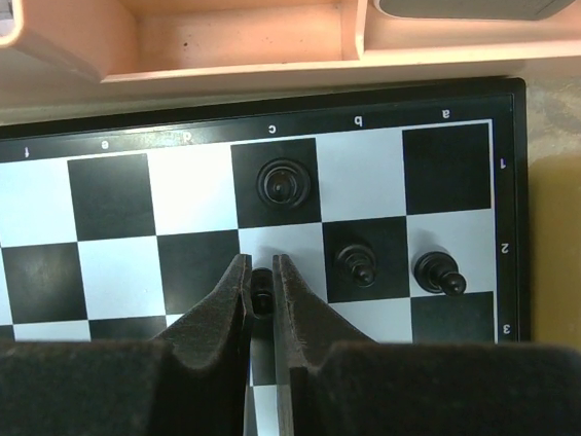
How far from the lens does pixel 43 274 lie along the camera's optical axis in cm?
17.0

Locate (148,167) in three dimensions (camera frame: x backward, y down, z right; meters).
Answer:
(-0.165, -0.019, -0.053)

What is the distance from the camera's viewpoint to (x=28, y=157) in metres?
0.164

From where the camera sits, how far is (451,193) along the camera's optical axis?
6.60 inches

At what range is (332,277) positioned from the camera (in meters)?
0.171

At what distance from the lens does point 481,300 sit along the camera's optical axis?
17.3cm

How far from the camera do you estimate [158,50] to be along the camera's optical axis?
16.5cm

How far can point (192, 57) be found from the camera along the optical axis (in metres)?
0.166

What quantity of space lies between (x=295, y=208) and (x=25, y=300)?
11.3 centimetres

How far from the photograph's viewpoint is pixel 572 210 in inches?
5.91

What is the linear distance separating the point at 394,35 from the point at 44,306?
163mm

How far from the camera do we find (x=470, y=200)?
6.62 inches

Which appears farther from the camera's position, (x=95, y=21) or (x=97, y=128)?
(x=97, y=128)

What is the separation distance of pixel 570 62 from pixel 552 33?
0.036 ft

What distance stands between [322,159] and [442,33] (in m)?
0.057

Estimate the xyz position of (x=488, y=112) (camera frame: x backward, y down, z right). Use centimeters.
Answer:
(-16.5, -3.8, 7.1)

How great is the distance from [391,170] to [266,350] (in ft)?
0.274

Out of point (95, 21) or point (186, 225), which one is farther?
point (186, 225)

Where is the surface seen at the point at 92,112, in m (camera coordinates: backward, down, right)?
(-0.168, -0.041, -0.077)

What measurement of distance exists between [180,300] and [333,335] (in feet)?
0.342
